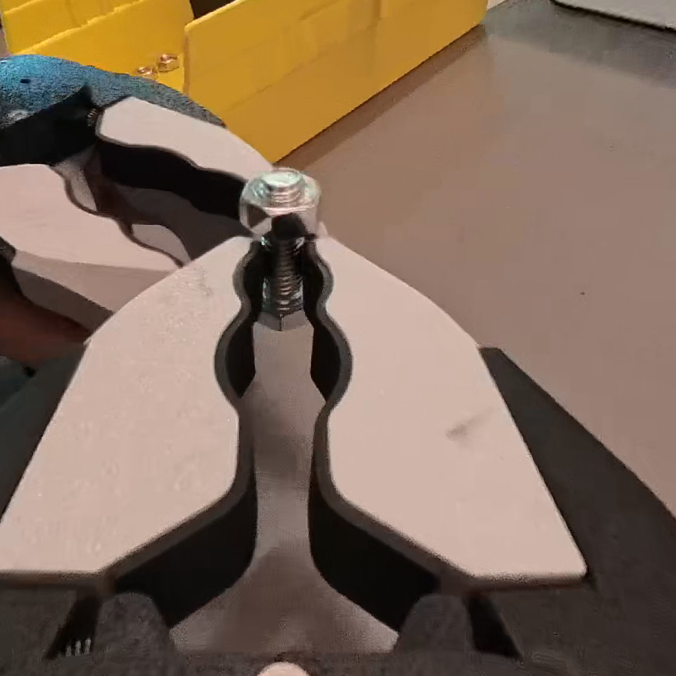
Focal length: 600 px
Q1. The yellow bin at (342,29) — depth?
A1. 0.329 meters or so.

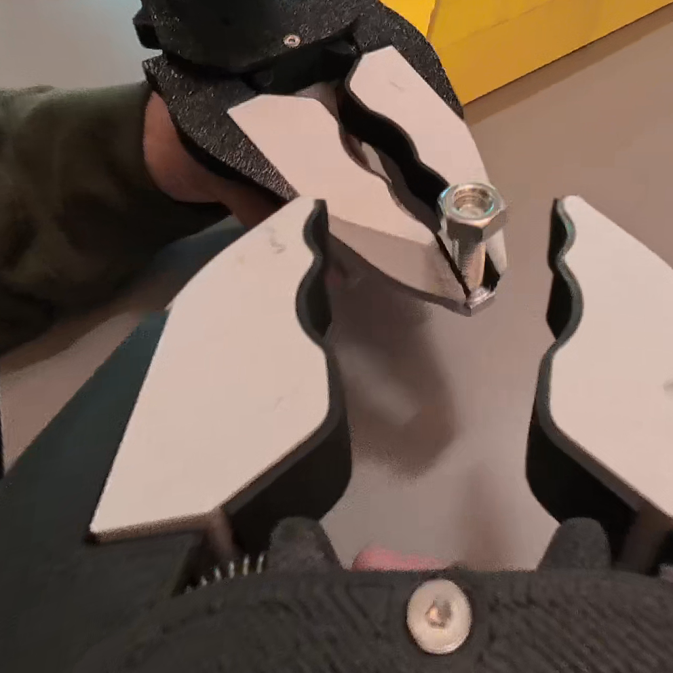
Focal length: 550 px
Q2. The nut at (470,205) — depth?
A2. 0.141 meters or so.

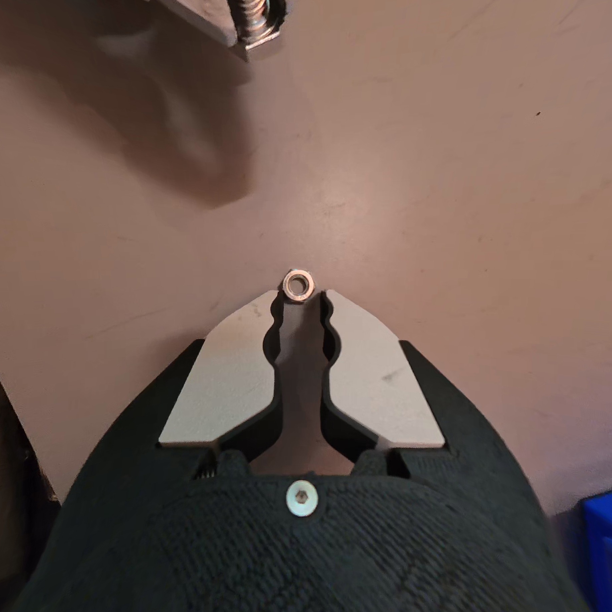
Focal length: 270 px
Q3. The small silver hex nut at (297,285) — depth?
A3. 0.147 meters or so.

